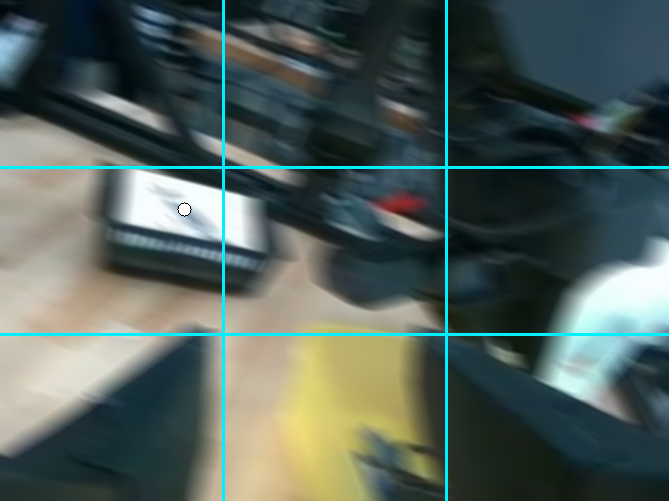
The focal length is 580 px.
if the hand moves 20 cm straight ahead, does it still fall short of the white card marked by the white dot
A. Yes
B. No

A

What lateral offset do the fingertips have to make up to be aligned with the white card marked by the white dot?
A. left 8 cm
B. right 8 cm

A

